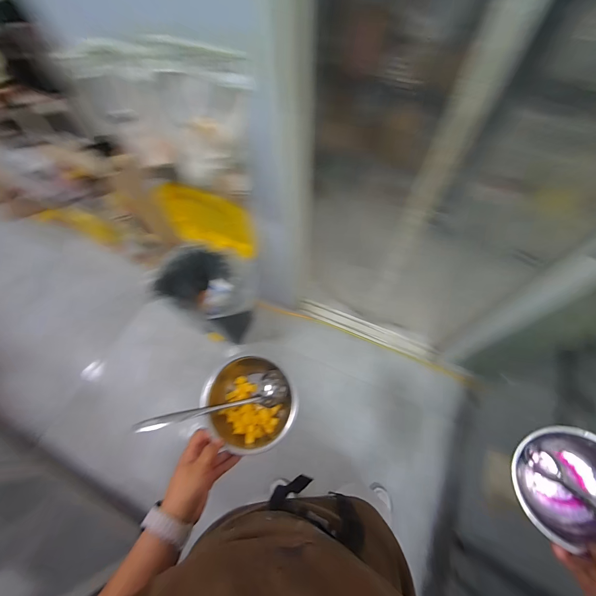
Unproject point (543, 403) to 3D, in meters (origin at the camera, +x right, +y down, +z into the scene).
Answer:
(0.681, 0.293, 0.779)

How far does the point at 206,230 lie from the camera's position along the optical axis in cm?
117.7

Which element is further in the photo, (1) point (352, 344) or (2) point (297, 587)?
(1) point (352, 344)

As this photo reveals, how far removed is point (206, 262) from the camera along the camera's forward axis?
4.311ft

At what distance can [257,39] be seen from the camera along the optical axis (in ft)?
3.515

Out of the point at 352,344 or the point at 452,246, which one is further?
the point at 352,344

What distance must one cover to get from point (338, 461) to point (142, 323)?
1088 millimetres

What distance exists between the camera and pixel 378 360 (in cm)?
130.6

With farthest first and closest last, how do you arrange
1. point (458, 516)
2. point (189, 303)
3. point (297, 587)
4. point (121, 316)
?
point (121, 316) → point (189, 303) → point (458, 516) → point (297, 587)

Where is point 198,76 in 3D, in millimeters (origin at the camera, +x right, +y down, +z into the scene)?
(-226, -503, 637)

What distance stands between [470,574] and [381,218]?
121.4cm

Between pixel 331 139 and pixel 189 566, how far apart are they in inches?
56.98

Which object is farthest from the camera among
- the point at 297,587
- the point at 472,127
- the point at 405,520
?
the point at 405,520

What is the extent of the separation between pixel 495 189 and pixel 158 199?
3.828ft

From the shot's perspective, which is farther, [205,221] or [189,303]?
[189,303]

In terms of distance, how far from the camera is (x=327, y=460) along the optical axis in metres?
1.186

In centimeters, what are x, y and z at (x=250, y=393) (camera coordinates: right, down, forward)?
(-9.0, 17.9, 52.6)

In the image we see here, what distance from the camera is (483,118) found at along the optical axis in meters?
0.573

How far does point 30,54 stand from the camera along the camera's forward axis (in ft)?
2.360

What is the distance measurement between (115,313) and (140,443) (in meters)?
1.187

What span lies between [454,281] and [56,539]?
64.01 inches

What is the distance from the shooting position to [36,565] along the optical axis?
88.5cm

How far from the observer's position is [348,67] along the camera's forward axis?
1.210 meters
